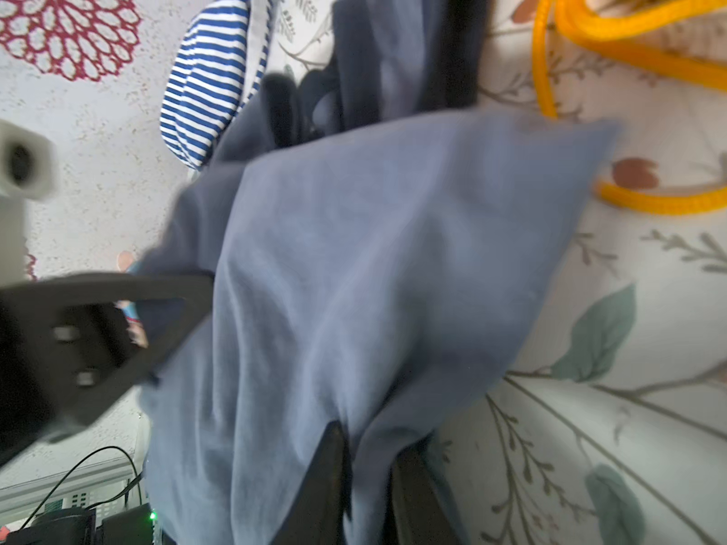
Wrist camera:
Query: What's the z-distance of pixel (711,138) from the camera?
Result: about 6.5 cm
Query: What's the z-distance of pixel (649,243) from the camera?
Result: about 7.2 cm
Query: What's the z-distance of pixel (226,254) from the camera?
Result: about 13.2 cm
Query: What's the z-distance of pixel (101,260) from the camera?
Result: about 51.8 cm
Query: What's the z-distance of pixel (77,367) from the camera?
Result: about 13.2 cm
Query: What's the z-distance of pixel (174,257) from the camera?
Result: about 15.4 cm
